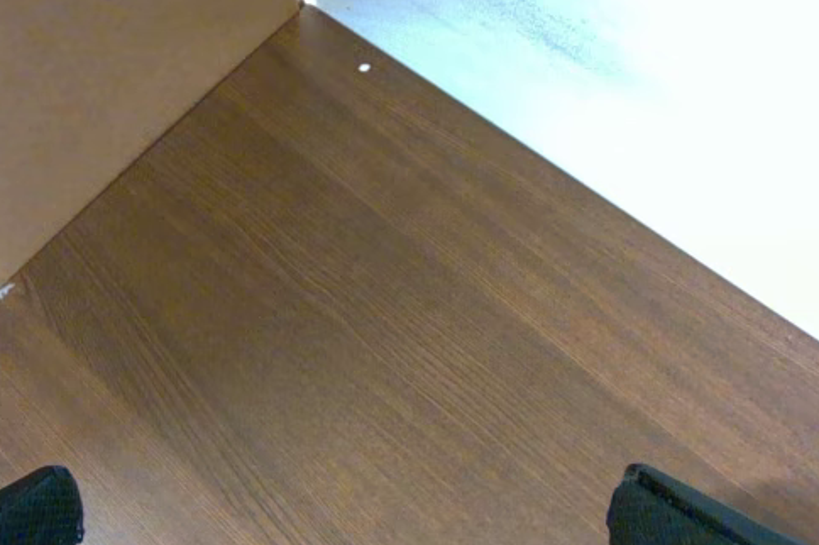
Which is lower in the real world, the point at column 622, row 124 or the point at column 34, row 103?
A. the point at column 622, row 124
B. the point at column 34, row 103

A.

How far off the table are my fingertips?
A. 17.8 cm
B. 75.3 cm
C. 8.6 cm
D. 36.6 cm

D.

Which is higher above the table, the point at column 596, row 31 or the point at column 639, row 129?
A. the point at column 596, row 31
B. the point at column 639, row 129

A.

